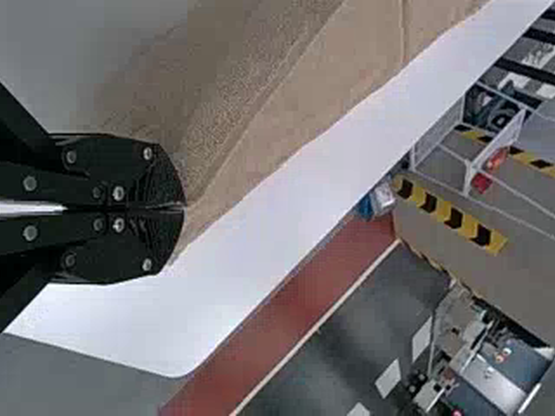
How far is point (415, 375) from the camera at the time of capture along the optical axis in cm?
877.2

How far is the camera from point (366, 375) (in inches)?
206.78

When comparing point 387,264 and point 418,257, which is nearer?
point 387,264

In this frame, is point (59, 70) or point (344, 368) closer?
point (59, 70)

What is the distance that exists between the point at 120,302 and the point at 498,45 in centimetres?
77.4

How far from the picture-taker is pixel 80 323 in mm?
402

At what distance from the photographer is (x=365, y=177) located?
61.8 cm

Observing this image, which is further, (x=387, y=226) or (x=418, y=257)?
(x=418, y=257)

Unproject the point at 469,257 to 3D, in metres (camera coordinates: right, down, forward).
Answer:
(1.244, 0.321, 2.338)

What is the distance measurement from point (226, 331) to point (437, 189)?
81.97 inches

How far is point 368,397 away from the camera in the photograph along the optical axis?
20.613 ft

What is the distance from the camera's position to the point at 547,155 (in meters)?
2.255

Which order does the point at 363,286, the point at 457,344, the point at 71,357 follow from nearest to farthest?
1. the point at 71,357
2. the point at 363,286
3. the point at 457,344

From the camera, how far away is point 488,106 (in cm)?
253.6

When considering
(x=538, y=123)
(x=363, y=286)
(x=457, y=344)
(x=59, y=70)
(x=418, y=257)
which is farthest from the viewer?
(x=457, y=344)

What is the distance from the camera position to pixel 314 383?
12.583 feet

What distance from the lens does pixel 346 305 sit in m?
3.225

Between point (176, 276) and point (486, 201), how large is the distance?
2215 mm

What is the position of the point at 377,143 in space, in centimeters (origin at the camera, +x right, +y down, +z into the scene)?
(16.0, -10.4, 58.9)

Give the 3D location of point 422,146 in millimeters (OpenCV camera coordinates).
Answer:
(941, -400, 2367)

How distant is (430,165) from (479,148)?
33.9 centimetres

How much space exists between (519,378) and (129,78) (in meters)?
14.290

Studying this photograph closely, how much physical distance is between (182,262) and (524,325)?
2.745 m
